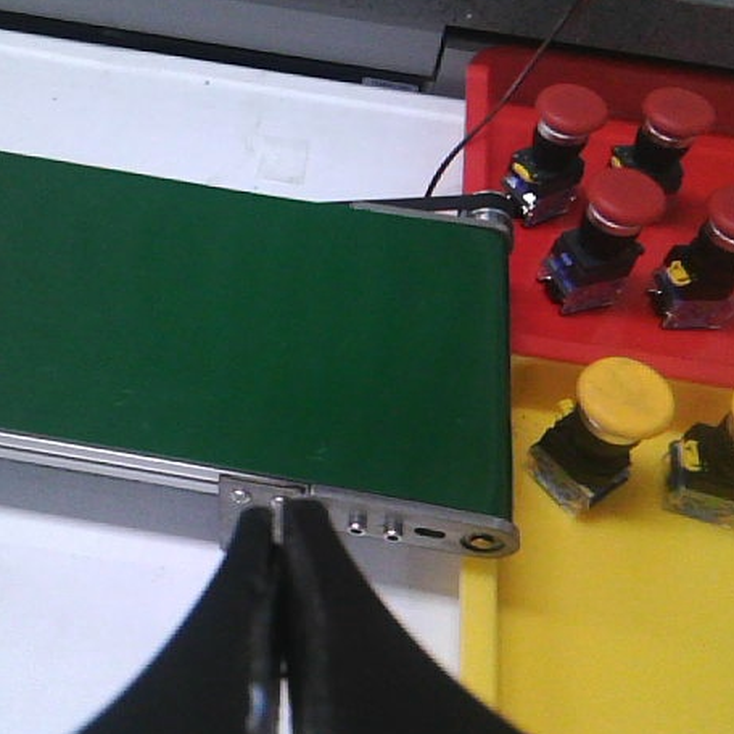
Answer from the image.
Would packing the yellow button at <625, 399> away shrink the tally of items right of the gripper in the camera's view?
yes
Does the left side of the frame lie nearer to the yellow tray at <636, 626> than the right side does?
no
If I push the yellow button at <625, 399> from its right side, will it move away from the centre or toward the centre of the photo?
toward the centre
